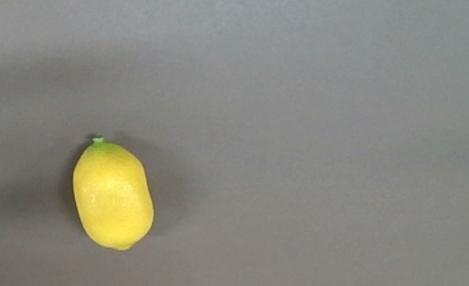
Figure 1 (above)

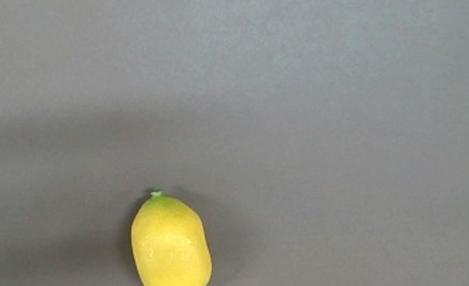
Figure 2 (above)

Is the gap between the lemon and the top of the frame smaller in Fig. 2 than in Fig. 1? no
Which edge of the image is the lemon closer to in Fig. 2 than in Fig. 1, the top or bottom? bottom
